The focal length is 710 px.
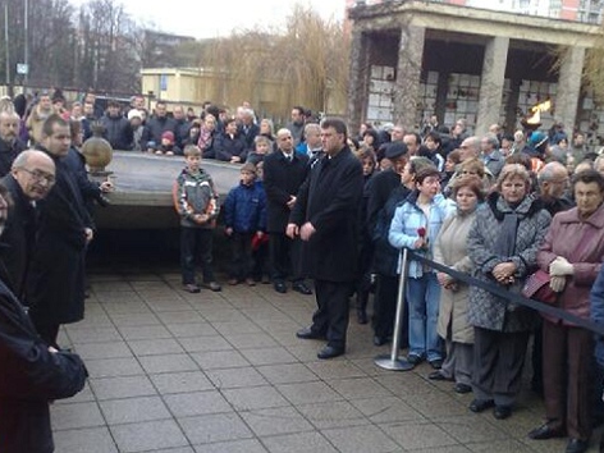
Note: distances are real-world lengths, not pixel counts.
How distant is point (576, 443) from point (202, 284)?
4913 mm

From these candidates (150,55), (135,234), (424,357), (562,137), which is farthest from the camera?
(150,55)

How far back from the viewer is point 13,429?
2.80m

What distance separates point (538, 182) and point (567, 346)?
154cm

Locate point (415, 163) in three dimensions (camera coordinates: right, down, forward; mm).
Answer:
(1062, -594, 6635)

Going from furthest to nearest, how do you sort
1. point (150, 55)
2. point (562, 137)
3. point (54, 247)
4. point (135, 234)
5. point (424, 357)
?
point (150, 55) > point (562, 137) > point (135, 234) > point (424, 357) > point (54, 247)

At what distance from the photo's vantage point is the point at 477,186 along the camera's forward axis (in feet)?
19.7

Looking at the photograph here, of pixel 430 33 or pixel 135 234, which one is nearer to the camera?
pixel 135 234

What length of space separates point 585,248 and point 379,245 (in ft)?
7.76

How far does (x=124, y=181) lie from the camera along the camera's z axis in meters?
9.55

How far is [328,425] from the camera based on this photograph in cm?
500

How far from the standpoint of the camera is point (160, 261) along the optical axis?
9.63 m

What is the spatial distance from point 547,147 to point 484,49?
39.6 feet

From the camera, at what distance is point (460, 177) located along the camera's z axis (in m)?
6.01

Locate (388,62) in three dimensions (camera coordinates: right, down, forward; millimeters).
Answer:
(2770, -5271, 22694)

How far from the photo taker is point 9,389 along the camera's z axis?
2627mm

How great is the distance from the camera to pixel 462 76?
2423 centimetres

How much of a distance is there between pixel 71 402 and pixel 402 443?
2367 mm

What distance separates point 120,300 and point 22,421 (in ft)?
16.7

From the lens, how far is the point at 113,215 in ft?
28.6

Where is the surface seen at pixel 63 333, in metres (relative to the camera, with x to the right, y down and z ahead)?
(-2.21, 0.99, 6.58)

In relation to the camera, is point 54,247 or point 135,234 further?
point 135,234

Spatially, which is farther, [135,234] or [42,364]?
[135,234]
